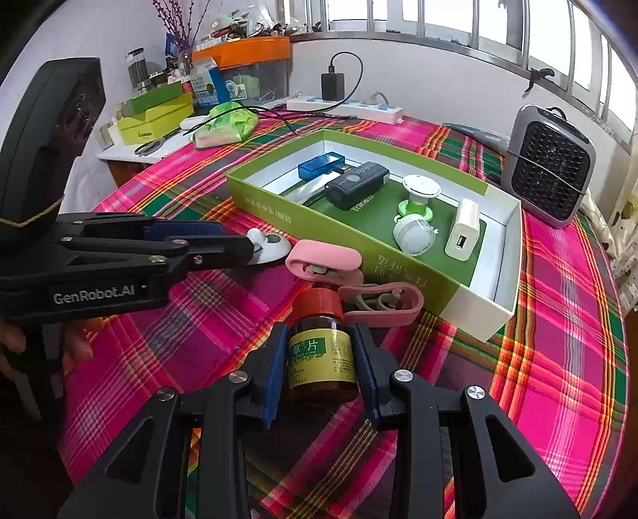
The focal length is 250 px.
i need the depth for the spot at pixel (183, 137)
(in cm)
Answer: 44.5 centimeters.
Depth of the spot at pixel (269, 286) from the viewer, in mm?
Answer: 164 millimeters.
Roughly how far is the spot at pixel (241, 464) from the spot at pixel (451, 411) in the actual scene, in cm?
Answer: 6.7 centimeters.
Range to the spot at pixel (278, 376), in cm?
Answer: 8.7 centimeters.
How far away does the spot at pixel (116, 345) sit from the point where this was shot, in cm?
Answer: 13.0 centimeters.
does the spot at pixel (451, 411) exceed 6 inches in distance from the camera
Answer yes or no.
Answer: No.
